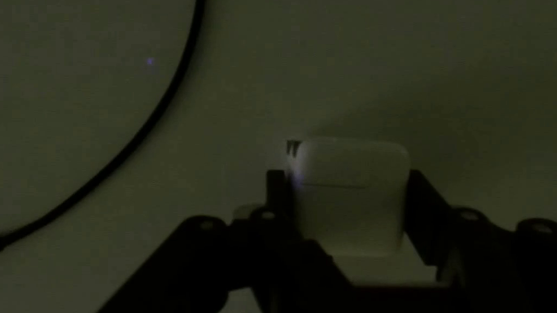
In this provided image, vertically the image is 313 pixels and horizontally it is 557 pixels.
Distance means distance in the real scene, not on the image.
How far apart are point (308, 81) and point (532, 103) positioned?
4.49 inches

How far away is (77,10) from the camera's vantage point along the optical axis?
15.5 centimetres

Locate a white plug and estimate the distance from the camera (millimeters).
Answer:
(352,165), 143 millimeters

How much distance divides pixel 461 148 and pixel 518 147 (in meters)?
0.03

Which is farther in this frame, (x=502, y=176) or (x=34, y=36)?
(x=502, y=176)

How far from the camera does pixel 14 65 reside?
0.507 ft

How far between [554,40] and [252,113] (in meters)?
0.15

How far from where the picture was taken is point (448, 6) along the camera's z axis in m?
0.18

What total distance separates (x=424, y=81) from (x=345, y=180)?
0.251 feet

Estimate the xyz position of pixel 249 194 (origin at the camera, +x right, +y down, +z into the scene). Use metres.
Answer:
(-0.013, 0.017, 0.184)

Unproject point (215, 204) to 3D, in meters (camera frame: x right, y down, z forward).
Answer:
(-0.029, 0.022, 0.182)

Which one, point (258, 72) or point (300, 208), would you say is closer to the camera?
point (300, 208)

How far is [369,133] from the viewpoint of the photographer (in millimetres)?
188

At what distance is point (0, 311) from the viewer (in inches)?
6.84

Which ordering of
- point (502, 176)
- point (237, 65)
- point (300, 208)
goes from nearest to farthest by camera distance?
point (300, 208), point (237, 65), point (502, 176)

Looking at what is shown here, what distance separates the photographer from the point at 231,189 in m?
0.18

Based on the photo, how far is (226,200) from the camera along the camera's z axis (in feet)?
0.60

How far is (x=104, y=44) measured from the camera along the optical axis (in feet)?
0.52
